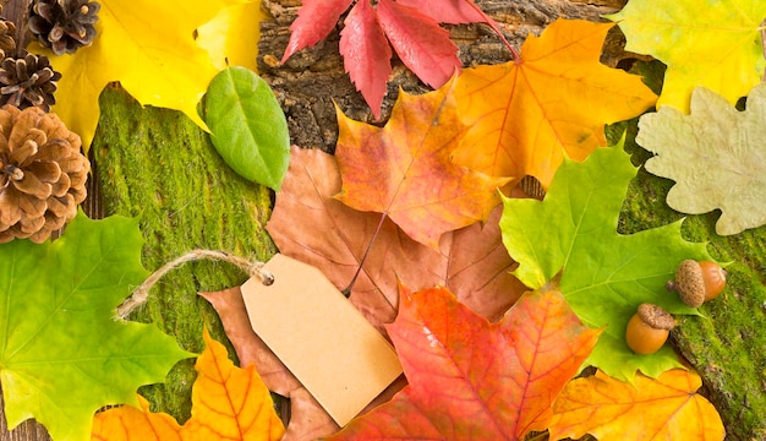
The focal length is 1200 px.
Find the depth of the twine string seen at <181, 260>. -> 49.2 centimetres
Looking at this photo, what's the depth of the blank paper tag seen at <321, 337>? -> 49.8 centimetres
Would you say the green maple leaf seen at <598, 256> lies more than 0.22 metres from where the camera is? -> yep
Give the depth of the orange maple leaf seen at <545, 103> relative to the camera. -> 51.2 centimetres
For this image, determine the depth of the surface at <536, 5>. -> 52.6 centimetres
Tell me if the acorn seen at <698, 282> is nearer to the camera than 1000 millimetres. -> yep
